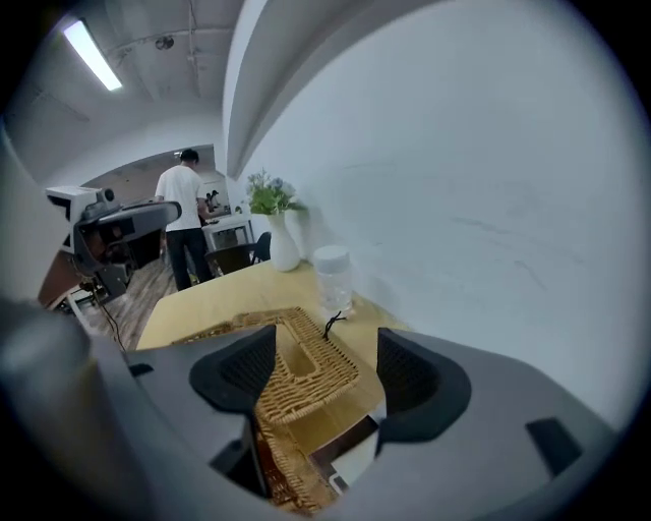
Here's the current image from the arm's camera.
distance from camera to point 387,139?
Somewhere near 0.20 m.

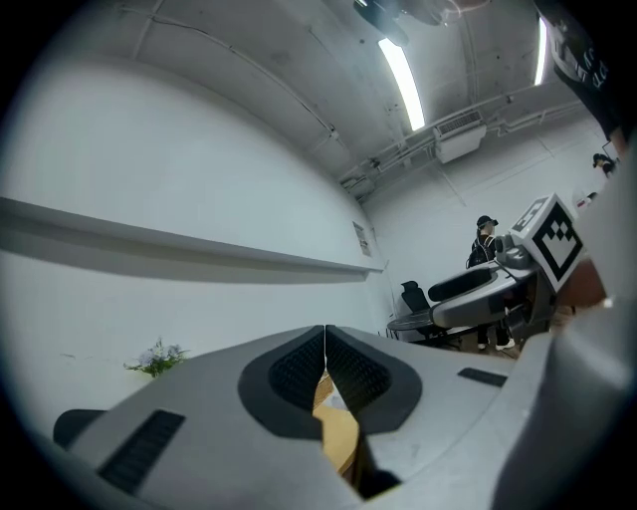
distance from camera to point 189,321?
Somewhere near 0.52 m.

